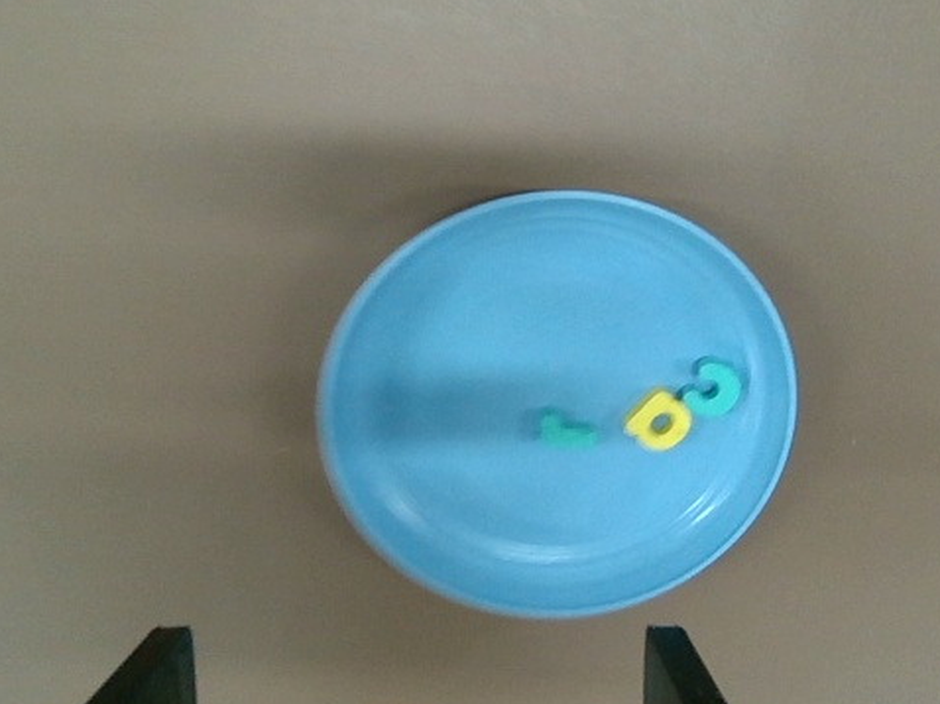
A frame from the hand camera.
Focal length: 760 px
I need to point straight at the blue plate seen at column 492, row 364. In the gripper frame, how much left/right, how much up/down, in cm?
2.0 right; 4.3 up
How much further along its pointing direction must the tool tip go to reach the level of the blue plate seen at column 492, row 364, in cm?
17.1
